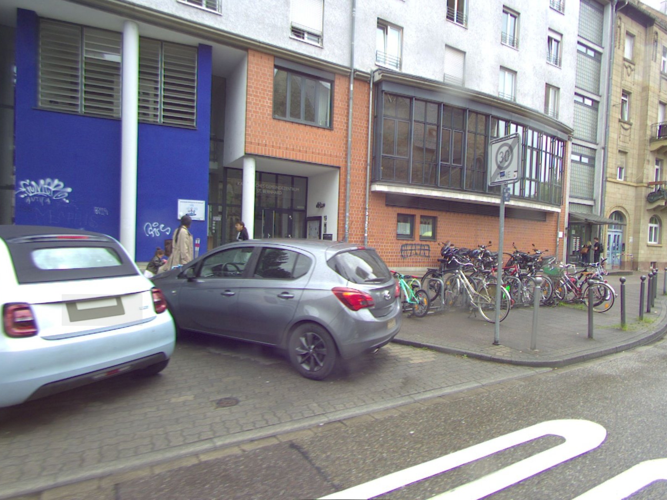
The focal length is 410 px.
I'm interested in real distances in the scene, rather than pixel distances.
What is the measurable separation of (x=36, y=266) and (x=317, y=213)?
13.5m

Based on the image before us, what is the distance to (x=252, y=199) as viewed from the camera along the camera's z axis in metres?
14.2

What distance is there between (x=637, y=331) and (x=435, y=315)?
353 centimetres

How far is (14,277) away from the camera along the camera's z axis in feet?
10.9

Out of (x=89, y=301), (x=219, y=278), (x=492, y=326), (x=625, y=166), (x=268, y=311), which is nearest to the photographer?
(x=89, y=301)

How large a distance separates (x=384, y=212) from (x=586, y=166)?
51.3 feet

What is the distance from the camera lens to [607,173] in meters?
24.8

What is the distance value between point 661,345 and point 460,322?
314 centimetres

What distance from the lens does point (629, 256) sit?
26.3m

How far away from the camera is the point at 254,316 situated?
4.93 meters

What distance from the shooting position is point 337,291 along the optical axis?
4.43 meters

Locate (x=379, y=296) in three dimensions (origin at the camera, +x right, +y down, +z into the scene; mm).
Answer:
(540, 529, 4788)

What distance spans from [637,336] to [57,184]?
14458mm

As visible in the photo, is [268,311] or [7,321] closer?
[7,321]

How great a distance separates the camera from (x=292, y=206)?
19385 millimetres

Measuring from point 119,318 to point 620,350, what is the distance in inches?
271

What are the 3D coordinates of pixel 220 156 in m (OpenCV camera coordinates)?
(-4.37, -3.46, 16.05)

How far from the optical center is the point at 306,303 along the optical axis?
4.54m

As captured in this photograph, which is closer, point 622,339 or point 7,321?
point 7,321

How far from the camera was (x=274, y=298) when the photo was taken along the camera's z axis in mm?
4810

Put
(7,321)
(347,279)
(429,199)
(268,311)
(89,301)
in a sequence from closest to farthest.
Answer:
1. (7,321)
2. (89,301)
3. (347,279)
4. (268,311)
5. (429,199)

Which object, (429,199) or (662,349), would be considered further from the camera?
(429,199)

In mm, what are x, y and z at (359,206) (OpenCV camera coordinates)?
(1009, -1626, 15895)
